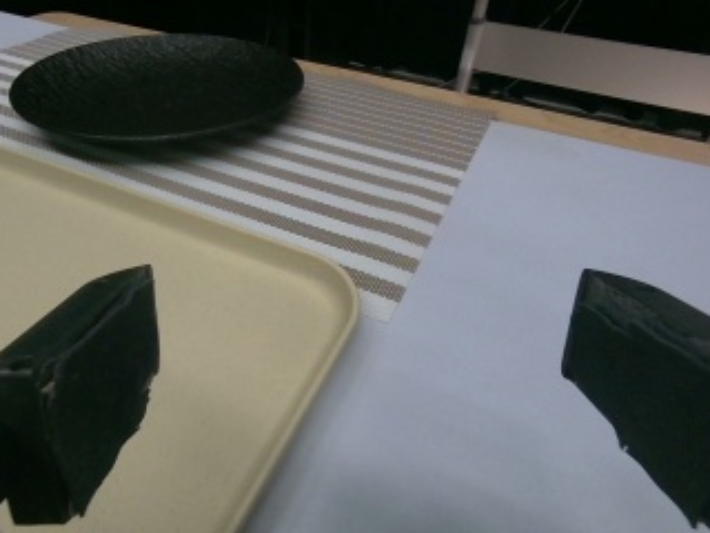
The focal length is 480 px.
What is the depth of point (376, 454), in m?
0.166
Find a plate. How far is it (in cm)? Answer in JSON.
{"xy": [174, 85], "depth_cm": 38.2}
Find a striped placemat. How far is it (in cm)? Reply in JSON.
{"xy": [333, 178], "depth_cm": 30.1}
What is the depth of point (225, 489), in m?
0.153
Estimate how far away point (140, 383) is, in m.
0.086
